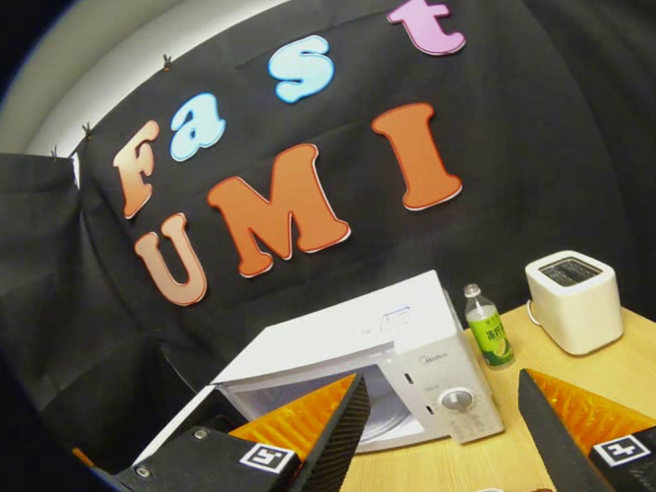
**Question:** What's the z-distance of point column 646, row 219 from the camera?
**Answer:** Close to 56.6cm.

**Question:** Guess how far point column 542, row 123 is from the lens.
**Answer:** Its depth is about 64.2cm.

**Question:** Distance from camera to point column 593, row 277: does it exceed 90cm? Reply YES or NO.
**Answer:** NO

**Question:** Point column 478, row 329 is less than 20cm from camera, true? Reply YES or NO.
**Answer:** NO

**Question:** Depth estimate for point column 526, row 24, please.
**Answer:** Point column 526, row 24 sits about 58.0cm away.

